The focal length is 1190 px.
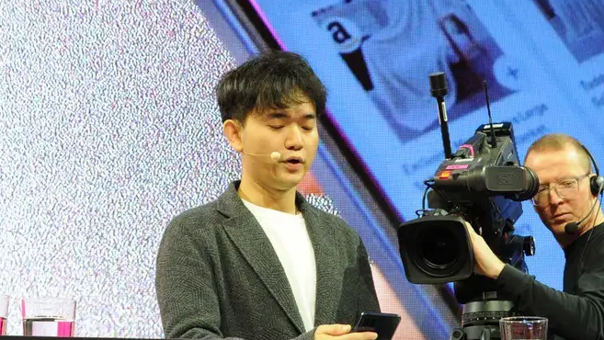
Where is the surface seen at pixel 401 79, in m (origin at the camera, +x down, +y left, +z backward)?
(-0.24, -0.27, -3.17)

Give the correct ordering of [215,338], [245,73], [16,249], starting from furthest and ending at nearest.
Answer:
[16,249] → [245,73] → [215,338]

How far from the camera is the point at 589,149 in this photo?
3160 mm

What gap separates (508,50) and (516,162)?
107 cm

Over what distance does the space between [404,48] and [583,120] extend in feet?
1.71

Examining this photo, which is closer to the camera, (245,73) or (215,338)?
(215,338)

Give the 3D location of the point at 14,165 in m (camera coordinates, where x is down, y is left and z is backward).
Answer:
(-0.01, 0.71, -3.00)

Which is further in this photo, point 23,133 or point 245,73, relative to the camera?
point 23,133

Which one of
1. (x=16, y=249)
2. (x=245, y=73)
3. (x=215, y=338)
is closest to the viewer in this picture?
(x=215, y=338)

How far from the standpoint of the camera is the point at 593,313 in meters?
2.18

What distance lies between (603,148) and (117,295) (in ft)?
4.36

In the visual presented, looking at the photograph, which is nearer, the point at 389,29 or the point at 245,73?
the point at 245,73

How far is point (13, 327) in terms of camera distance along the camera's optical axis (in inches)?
110

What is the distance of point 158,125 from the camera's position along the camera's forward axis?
308cm

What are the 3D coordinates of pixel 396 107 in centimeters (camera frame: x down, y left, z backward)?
(-17, -25, -316)

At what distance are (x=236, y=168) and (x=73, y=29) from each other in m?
0.54

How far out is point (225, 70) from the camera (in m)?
3.13

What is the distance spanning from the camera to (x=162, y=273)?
218 centimetres

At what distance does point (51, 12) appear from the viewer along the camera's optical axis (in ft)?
10.1

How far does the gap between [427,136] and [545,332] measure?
1233 mm

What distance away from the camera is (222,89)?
7.88ft

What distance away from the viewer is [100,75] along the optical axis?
3075mm

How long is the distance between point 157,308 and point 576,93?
1250 millimetres
